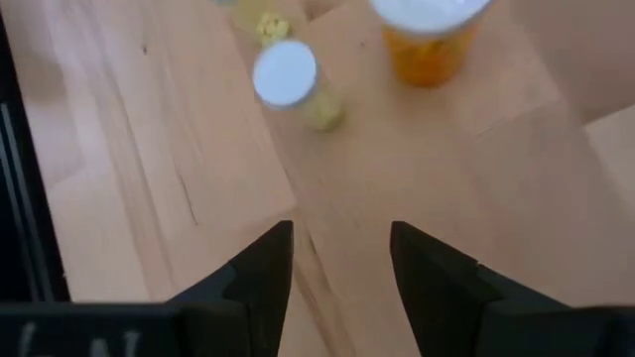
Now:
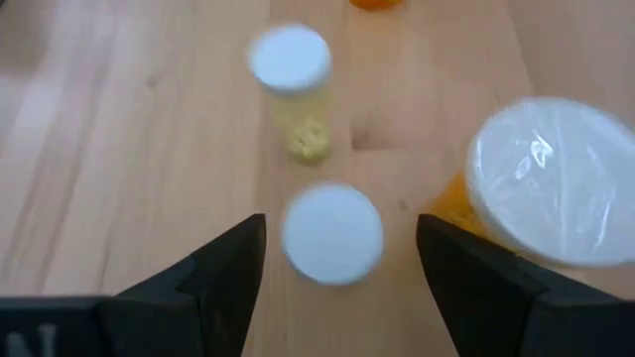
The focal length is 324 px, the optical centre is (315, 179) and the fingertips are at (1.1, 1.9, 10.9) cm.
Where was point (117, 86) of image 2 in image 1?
[124, 67]
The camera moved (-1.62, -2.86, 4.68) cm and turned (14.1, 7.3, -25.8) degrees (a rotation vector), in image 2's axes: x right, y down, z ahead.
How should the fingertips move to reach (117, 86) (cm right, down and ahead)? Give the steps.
Match in image 1: (124, 67)
Lens distortion: small, but the point shifts too little to triangulate reliably
Depth by eye ≈ 17.6 cm
Right of the camera ≈ -10.9 cm
Down from the camera ≈ -5.1 cm
From the fingertips = (right, down, depth) - fingertips = (-10.9, -5.1, 17.6) - (1.1, 1.9, 10.9) = (-12.0, -7.0, 6.7) cm
If I closed now, would that point be between the fingertips? no
